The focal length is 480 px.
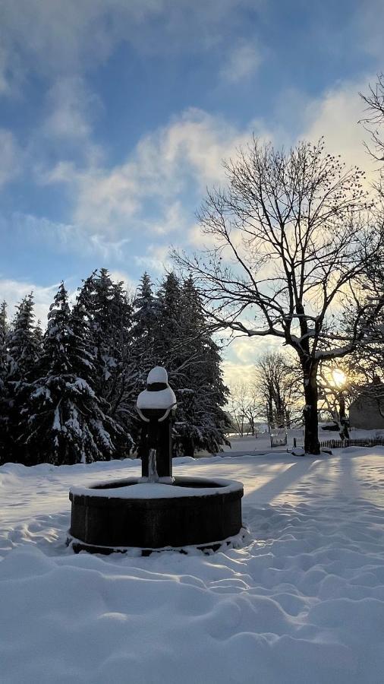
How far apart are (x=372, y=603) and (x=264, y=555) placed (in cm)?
180

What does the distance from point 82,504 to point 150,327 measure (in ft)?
90.2

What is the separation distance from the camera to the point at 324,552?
207 inches

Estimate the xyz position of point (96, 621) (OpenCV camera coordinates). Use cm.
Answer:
(-63, 185, 317)

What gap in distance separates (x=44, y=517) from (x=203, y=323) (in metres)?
14.5

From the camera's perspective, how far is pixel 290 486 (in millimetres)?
10742

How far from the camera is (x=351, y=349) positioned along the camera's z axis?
57.6 feet

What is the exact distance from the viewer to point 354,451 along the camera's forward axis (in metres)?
20.3

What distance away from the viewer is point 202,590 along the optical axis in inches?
149

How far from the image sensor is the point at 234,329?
763 inches

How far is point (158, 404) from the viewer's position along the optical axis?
695cm

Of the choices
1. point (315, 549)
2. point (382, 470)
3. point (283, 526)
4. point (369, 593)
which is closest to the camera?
point (369, 593)

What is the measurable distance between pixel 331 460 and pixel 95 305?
1951 cm

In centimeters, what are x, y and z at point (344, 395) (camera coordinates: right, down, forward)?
(660, 231, 2064)

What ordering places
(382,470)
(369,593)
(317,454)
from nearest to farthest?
(369,593) → (382,470) → (317,454)

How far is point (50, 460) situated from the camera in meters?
24.2

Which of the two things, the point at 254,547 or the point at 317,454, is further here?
the point at 317,454

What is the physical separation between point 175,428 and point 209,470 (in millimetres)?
14937

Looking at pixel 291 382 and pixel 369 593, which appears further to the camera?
pixel 291 382

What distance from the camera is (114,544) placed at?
5.59 m

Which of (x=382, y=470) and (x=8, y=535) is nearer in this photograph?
(x=8, y=535)

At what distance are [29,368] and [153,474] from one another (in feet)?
68.3

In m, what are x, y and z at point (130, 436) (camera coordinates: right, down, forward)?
(-3.57, 5.46, 27.64)
